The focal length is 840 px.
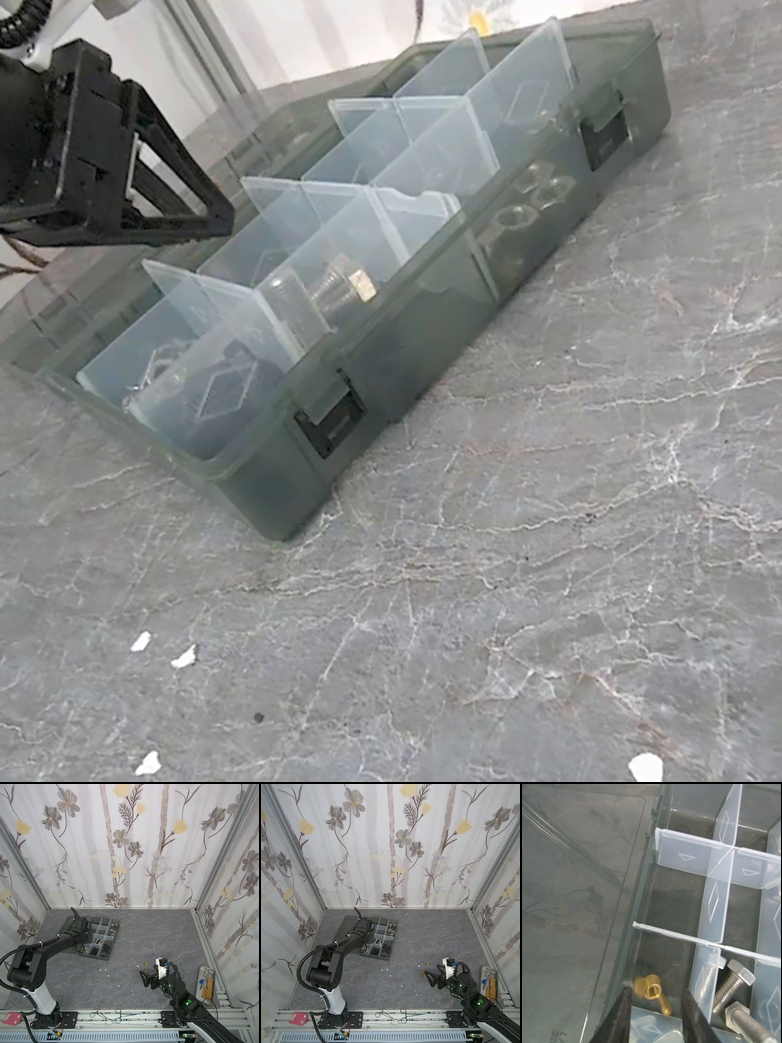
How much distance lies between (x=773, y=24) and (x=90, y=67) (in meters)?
0.366

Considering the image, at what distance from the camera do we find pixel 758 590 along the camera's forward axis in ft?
0.747

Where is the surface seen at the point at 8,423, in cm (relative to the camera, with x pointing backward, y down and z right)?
(-58.6, 2.3, -24.8)

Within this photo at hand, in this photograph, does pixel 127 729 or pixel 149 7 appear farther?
pixel 149 7

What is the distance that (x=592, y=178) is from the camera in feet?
1.397

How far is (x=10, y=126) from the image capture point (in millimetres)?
364

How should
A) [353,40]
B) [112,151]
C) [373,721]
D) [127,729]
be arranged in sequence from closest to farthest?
[373,721]
[127,729]
[112,151]
[353,40]

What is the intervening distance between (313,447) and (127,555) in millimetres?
117

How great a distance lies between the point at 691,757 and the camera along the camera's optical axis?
0.202m

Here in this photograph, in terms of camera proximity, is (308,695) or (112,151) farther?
(112,151)

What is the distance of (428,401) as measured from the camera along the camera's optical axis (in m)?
0.375

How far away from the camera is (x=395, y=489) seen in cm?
34.1

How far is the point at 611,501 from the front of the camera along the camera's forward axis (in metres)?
0.279

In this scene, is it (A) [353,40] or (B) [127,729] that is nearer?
(B) [127,729]

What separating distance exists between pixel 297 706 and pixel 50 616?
167 millimetres

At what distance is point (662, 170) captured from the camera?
0.425m

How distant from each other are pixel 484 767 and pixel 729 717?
70 mm

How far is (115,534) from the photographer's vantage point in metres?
0.419

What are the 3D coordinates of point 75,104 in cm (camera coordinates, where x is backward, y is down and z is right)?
(-37.0, -10.4, -12.4)

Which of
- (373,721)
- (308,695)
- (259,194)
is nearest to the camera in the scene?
(373,721)

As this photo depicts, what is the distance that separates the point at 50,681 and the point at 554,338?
0.833ft

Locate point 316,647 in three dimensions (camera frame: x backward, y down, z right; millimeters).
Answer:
(-297, 86, -25)

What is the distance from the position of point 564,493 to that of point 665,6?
0.418 meters
